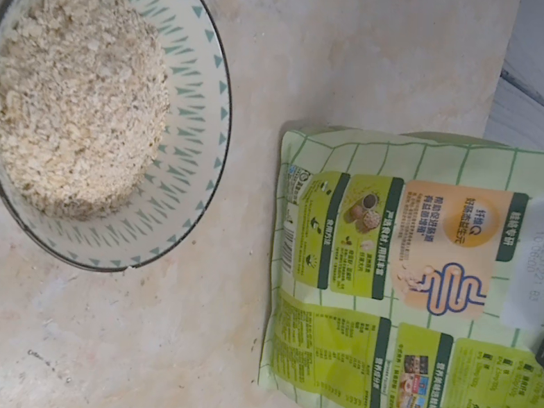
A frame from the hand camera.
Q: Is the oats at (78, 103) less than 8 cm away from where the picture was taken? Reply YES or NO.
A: NO
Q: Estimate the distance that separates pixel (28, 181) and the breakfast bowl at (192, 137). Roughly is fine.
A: They're about 8 cm apart.
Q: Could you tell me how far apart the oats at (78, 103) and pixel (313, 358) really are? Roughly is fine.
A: About 24 cm.
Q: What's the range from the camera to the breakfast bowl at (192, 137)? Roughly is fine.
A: Looks like 23 cm.
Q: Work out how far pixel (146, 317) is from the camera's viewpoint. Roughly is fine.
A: I'd estimate 28 cm.
